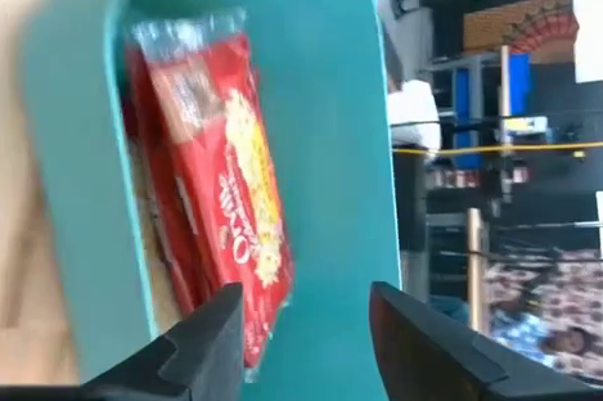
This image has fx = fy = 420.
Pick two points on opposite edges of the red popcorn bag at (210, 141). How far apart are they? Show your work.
Actual size ≈ 17.5 cm
Edge pixels: (187, 20), (255, 366)
Apparent size = √((255 - 187)² + (366 - 20)²) = 353 px
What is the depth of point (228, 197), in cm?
20.0
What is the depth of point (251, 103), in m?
0.22
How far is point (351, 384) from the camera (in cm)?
28.4
